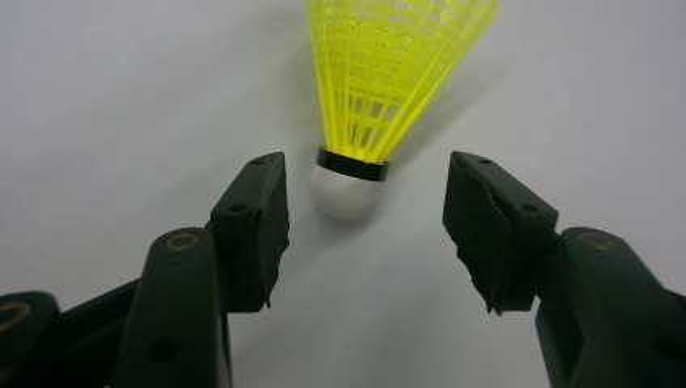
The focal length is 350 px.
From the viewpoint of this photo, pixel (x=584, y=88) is 0.161 metres away.
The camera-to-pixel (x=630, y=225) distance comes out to 0.158 metres.
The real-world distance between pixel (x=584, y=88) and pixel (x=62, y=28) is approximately 0.224 metres.
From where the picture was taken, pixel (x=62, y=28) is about 0.137 metres away.
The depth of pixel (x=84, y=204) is 0.133 metres.
